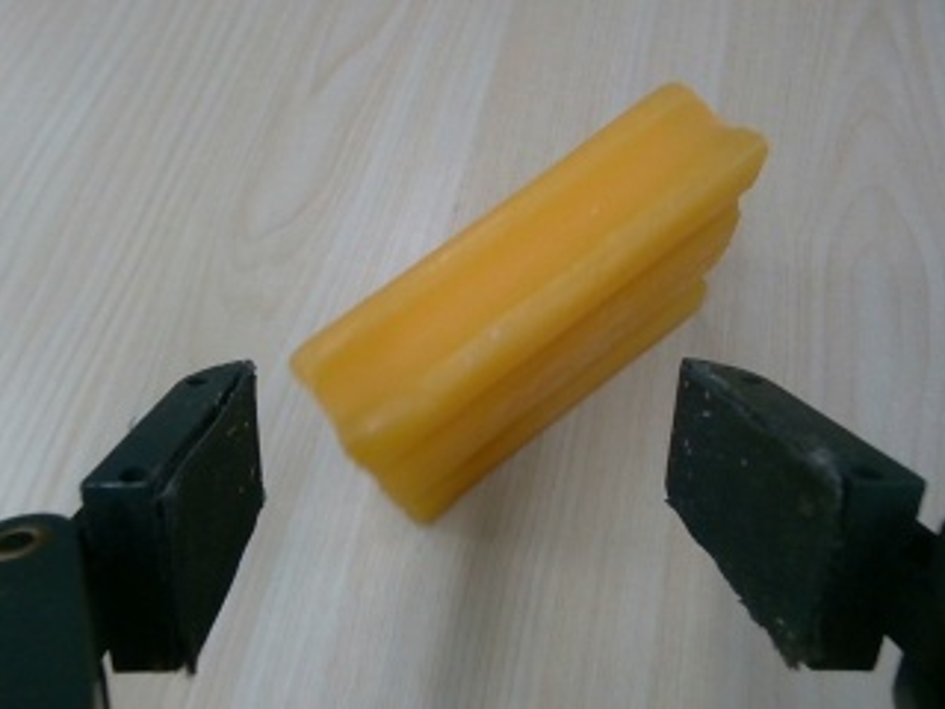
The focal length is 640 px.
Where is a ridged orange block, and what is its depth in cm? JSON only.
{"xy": [488, 338], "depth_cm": 12.3}
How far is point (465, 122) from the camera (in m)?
0.238
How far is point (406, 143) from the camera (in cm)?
23.9
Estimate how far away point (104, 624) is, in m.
0.069
